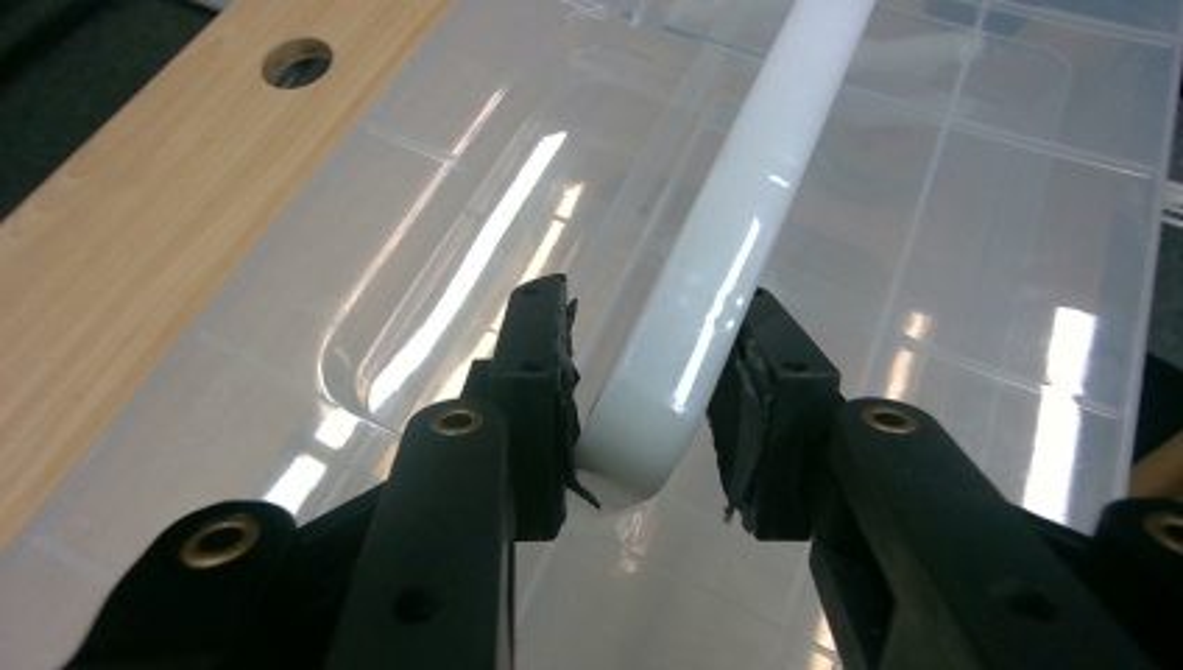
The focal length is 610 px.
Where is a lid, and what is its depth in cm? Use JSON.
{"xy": [961, 210], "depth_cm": 34.3}
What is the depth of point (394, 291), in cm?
33.7
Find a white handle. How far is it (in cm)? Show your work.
Pixel: (726, 235)
Edges: (687, 220), (765, 259)
Size in the image = √((765 - 687)² + (259 - 220)²) = 87 px
Real size ≈ 1.4 cm
Distance from the camera = focal length × real size / size in the image = 610 × 1.4 / 87 = 9.8 cm
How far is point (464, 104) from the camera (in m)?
0.393
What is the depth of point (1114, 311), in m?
0.315
